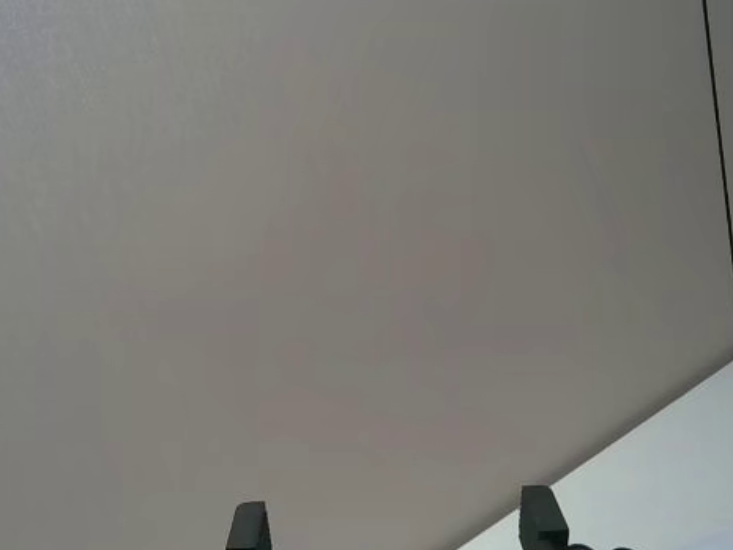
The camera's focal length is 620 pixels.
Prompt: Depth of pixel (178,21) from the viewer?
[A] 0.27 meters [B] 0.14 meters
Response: [A]

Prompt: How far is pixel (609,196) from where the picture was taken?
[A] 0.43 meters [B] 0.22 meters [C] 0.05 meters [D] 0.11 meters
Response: [A]

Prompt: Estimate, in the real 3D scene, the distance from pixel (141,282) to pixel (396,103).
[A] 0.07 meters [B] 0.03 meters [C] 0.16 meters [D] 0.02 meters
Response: [C]

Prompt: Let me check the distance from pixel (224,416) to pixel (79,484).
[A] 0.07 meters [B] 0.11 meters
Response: [A]

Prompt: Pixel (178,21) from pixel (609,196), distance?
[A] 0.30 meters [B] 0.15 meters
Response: [A]

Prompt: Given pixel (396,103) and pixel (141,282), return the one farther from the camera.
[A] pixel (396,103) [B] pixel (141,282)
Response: [A]

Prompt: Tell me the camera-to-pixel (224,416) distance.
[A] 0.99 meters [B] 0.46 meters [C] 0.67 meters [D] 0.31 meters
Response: [D]

